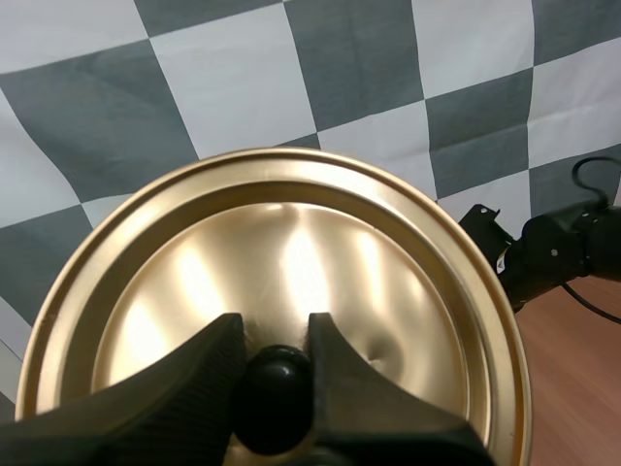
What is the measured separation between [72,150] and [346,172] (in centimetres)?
41.5

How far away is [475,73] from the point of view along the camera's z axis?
1.677 feet

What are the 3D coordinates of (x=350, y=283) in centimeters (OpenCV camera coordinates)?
(1.3, 2.0, 14.5)

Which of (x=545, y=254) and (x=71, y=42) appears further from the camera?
(x=71, y=42)

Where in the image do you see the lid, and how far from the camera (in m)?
[290, 253], 0.147 m

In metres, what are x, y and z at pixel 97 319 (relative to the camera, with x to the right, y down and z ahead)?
(-0.081, 0.032, 0.138)

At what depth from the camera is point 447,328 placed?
0.143 metres

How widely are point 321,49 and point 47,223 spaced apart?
1.300ft

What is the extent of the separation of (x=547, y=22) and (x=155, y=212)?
0.577m

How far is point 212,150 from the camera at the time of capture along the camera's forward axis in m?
0.478

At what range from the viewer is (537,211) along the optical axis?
62.8cm

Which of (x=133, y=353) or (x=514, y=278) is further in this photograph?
(x=514, y=278)

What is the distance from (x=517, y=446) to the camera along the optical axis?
4.92 inches

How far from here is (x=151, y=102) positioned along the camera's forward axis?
0.439 m

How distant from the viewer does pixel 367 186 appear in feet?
0.474

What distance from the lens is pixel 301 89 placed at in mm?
478

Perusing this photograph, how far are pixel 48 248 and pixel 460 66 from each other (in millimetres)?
582

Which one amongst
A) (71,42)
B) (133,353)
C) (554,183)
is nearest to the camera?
(133,353)
